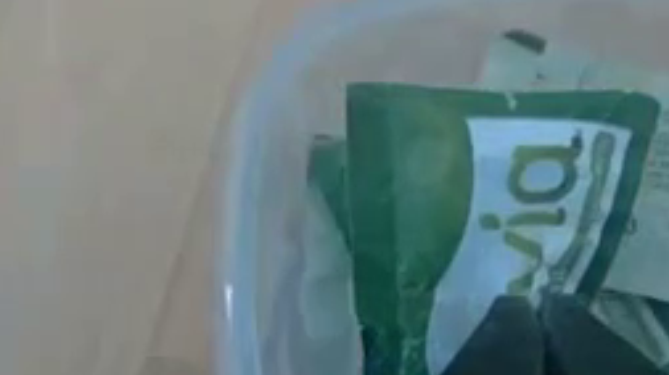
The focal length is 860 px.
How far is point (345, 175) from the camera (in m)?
0.115
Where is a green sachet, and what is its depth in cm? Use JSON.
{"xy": [490, 175], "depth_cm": 11.1}
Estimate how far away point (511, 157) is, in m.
0.111
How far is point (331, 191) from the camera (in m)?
0.117
